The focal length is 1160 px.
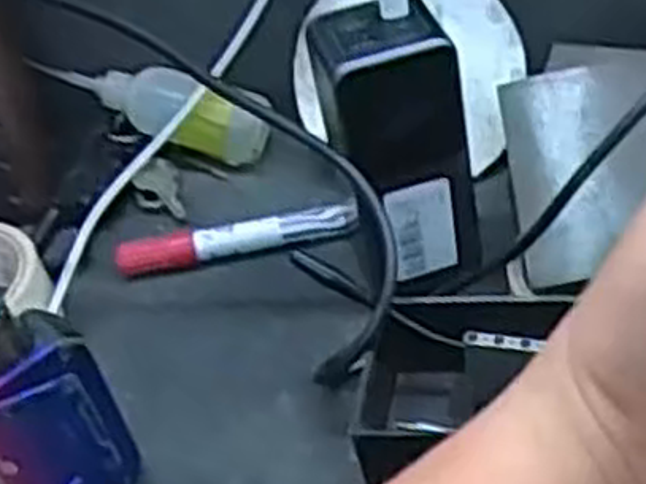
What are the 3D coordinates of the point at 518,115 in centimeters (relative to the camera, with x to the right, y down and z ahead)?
(9.0, -5.9, 53.9)

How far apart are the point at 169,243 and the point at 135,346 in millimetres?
67

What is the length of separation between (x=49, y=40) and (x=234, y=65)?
0.309ft

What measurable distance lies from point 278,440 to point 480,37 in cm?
24.3

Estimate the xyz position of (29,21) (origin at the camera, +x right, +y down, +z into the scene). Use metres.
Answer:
(-0.146, -0.110, 0.633)

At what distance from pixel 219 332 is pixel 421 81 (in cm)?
15.8

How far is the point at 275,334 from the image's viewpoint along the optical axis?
1.824ft

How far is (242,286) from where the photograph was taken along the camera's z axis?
584 millimetres

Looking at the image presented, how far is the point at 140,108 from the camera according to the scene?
67.5 centimetres

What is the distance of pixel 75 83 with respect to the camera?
66.0 cm

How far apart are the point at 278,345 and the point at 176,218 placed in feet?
0.40

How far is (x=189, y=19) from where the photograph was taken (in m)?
0.65

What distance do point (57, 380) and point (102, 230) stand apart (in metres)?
0.18

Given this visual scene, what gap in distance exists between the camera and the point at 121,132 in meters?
0.68

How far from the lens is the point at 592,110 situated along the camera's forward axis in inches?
20.89

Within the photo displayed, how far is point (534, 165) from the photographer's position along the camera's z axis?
1.734ft

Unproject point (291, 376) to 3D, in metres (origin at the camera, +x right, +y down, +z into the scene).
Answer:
(-0.014, 0.061, 0.531)

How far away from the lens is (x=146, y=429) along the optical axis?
520 mm
